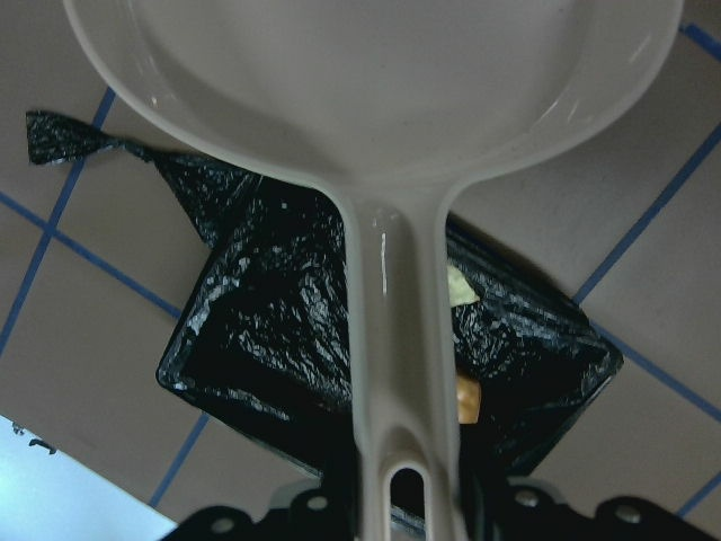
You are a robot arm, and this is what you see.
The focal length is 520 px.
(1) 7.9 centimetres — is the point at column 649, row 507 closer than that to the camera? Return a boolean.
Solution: false
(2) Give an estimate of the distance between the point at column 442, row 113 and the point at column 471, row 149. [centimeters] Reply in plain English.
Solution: 1.9 centimetres
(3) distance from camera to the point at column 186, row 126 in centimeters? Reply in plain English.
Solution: The point at column 186, row 126 sits about 19.6 centimetres away.
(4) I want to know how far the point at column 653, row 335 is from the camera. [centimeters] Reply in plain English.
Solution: Roughly 49.7 centimetres from the viewpoint.
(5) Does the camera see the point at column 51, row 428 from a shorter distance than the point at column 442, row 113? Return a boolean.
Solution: false
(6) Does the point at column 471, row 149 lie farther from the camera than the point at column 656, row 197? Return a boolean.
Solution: false
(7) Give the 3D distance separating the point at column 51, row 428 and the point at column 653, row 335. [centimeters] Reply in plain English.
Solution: roughly 65.6 centimetres
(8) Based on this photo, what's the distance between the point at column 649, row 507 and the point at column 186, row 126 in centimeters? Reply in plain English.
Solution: My estimate is 18.4 centimetres.
